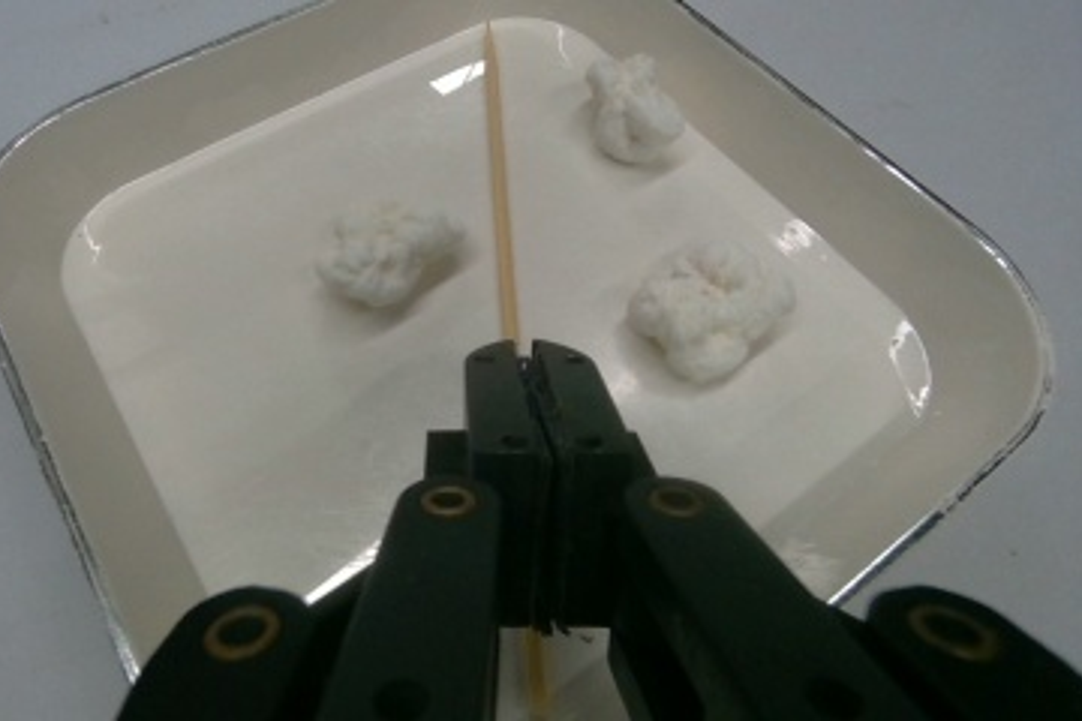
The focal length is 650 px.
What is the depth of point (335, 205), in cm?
13.9
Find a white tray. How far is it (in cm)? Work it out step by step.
Location: (232, 401)
Endpoints: (5, 358), (1001, 256)
Size in pixels = √((1001 - 5)² + (358 - 256)²) = 1001 px
Real size ≈ 16.8 cm
Distance = focal length · real size / size in pixels = 650 · 16.8 / 1001 = 10.9 cm
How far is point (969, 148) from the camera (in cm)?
14.9
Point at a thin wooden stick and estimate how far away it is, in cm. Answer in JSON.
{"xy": [506, 289], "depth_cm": 12.9}
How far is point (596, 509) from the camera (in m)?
0.07
